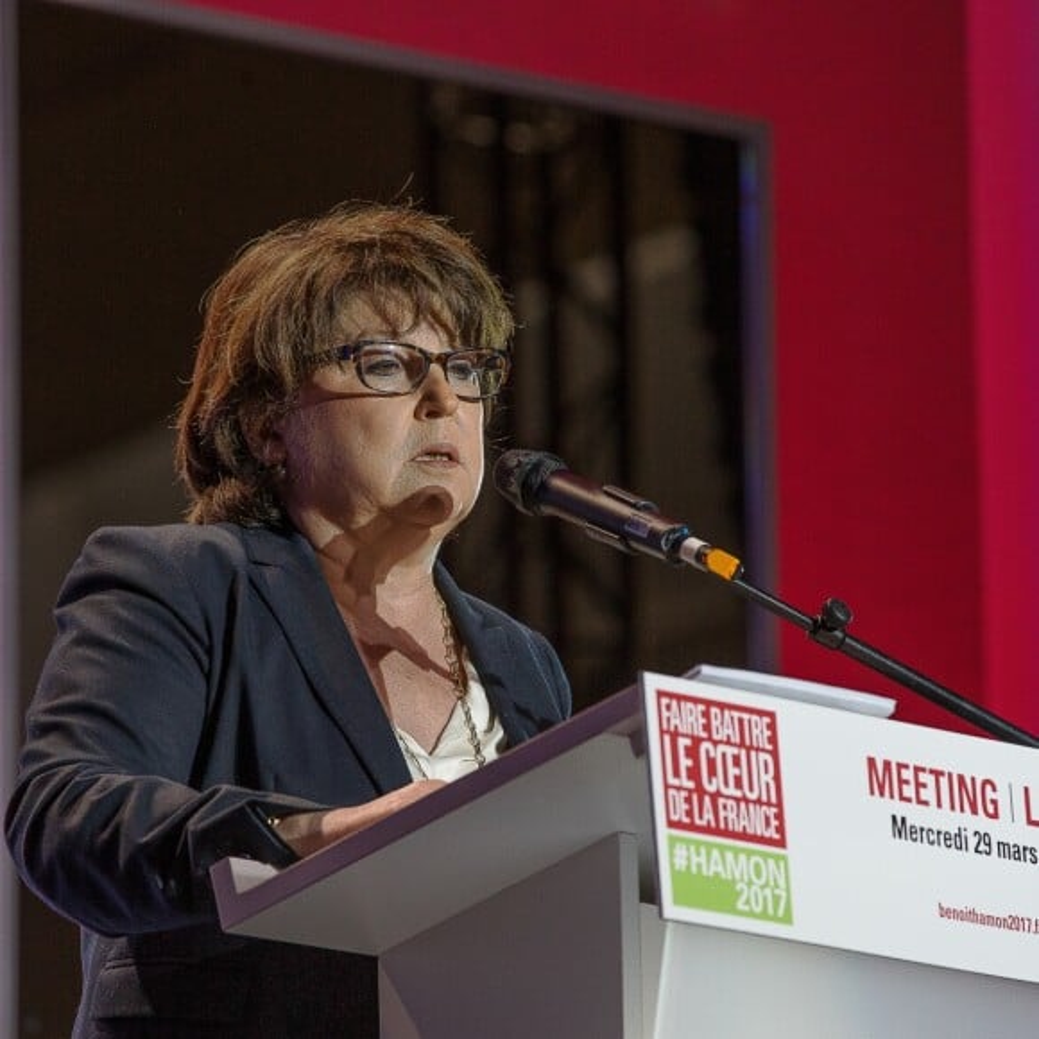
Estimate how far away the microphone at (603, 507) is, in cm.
453.5
